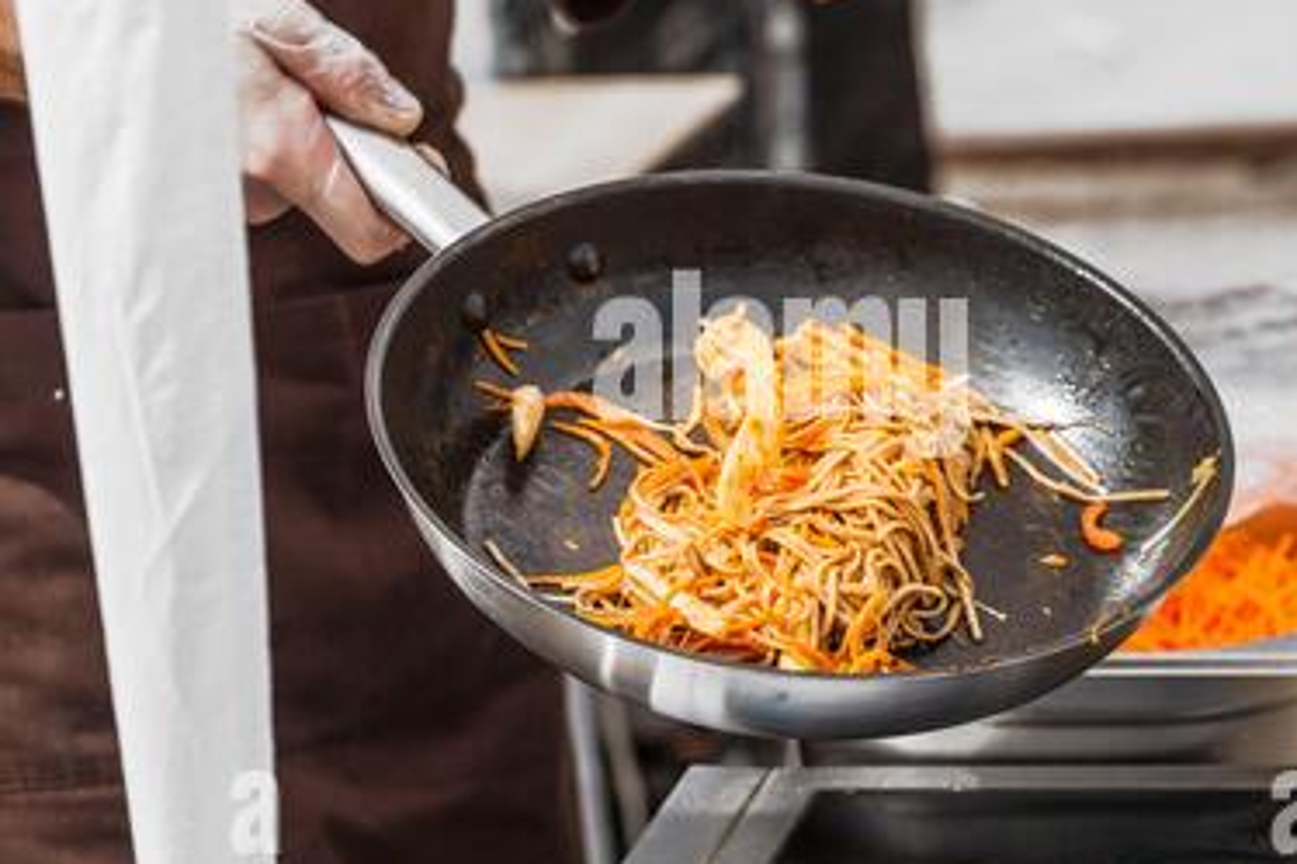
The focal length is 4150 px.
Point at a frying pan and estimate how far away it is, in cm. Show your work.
Location: (771, 265)
Edges: (376, 334), (1222, 508)
Size in pixels = √((1222 - 376)² + (508 - 334)²) = 864 px
True size ≈ 29.5 cm
Distance = focal length × true size / size in pixels = 4150 × 29.5 / 864 = 141.7 cm
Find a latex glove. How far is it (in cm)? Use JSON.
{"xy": [296, 119], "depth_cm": 133.8}
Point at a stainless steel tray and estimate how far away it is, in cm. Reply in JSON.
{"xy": [1232, 685], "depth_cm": 153.3}
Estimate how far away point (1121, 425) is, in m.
1.436
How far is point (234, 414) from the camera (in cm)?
122.3
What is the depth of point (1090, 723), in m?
1.540
